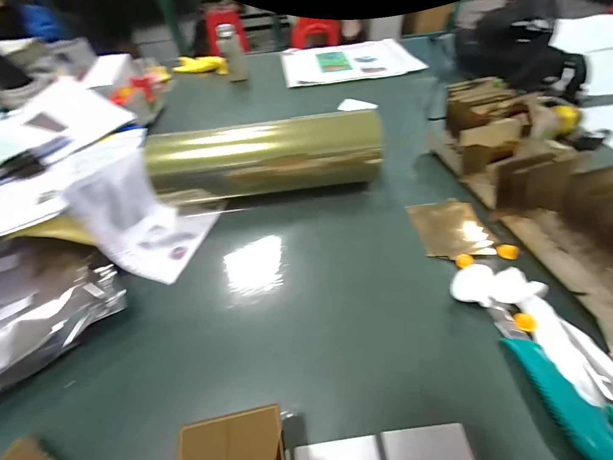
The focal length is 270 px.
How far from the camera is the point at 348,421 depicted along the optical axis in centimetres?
41.0

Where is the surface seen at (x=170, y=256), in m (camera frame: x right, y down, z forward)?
(-0.213, 0.041, 0.418)

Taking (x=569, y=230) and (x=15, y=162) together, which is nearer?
(x=569, y=230)

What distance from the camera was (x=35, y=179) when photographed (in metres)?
0.435

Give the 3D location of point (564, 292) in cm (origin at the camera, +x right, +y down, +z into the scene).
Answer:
(32.5, 7.8, 33.8)

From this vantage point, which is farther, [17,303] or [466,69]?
[466,69]

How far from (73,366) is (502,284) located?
0.557 metres

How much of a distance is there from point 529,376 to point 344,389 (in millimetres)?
249

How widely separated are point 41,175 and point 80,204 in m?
0.153

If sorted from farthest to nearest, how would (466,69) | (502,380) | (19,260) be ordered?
(466,69) > (19,260) > (502,380)

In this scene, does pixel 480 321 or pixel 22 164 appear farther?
pixel 22 164

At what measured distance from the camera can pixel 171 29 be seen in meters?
2.095

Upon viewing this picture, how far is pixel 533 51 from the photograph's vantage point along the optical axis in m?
0.578

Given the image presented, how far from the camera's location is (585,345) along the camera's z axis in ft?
1.001

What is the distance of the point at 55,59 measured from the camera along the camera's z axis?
0.704m

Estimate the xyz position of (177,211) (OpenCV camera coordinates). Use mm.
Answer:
(-229, -33, 476)

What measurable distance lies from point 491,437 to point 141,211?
558mm

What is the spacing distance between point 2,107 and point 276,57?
2.249 feet

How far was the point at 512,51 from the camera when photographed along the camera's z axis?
59.4cm

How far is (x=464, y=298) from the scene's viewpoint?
338 mm

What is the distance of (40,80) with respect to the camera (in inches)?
24.98

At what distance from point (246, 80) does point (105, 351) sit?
2.425 feet

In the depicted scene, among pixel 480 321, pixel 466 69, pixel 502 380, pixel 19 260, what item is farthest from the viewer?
pixel 466 69
